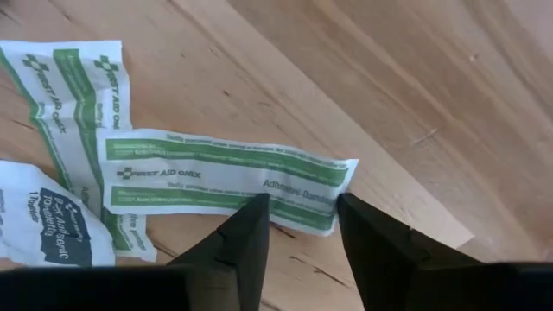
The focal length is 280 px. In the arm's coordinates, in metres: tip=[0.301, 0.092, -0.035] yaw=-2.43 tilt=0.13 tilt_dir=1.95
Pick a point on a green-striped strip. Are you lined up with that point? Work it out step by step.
Green-striped strip: at (327, 177)
Where the gripper would land: (308, 203)
Error right in the picture ≈ 0.006 m
Error up in the picture ≈ 0.013 m
Picture right, in the arm's axes = (cos(yaw), sin(yaw)) = (cos(-2.43), sin(-2.43)) = (-0.757, -0.653)
Picture up, in the arm's axes = (-sin(yaw), cos(yaw)) = (0.653, -0.757)
Move = error right * picture right + error up * picture up = 0.006 * (-0.757, -0.653) + 0.013 * (0.653, -0.757) = (0.004, -0.014) m
Goal = tip + move = (0.301, 0.092) + (0.004, -0.014) = (0.305, 0.078) m
Length of the move = sqrt(0.004^2 + (-0.014)^2) = 0.015 m
Lined up (within 0.02 m)? 0.015 < 0.02, so yes
